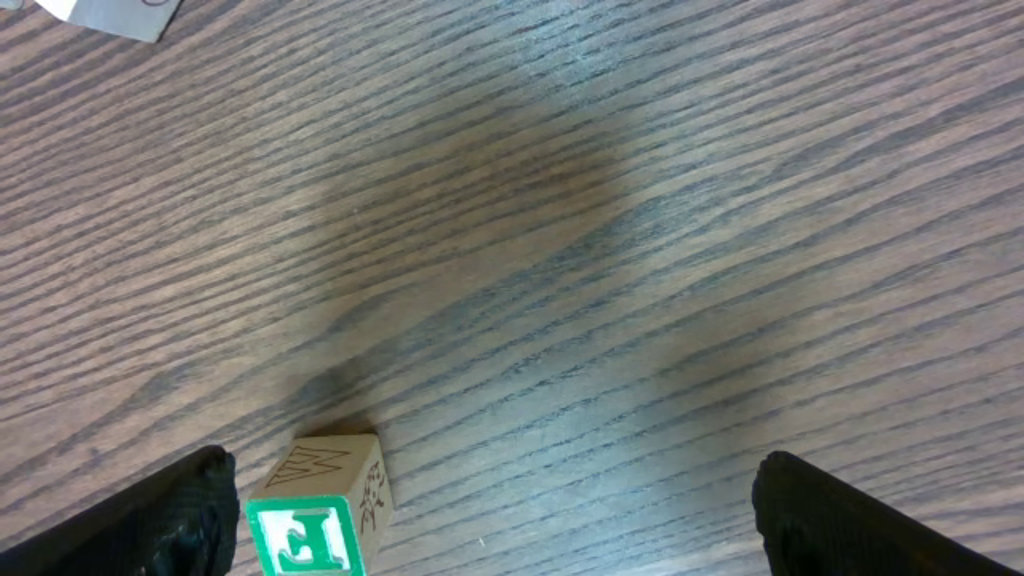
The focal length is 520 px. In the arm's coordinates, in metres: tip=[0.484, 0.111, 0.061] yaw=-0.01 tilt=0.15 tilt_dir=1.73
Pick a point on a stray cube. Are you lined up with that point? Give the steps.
Stray cube: at (322, 504)
Going straight down, the gripper lands at: (513, 341)
Gap right in the picture ≈ -0.051 m
Gap up in the picture ≈ -0.037 m
Picture right, in the arm's axes = (cos(yaw), sin(yaw)) = (cos(-0.01), sin(-0.01)) = (1.000, -0.010)
Picture up, in the arm's axes = (-sin(yaw), cos(yaw)) = (0.010, 1.000)
Move = gap right × picture right + gap up × picture up = -0.051 × (1.000, -0.010) + (-0.037) × (0.010, 1.000) = (-0.051, -0.036) m
Target = tip + move = (0.484, 0.111) + (-0.051, -0.036) = (0.433, 0.075) m
Distance to move = √((-0.051)² + (-0.036)²) = 0.062 m
Lined up (within 0.02 m)? 0.062 ≥ 0.02, so no
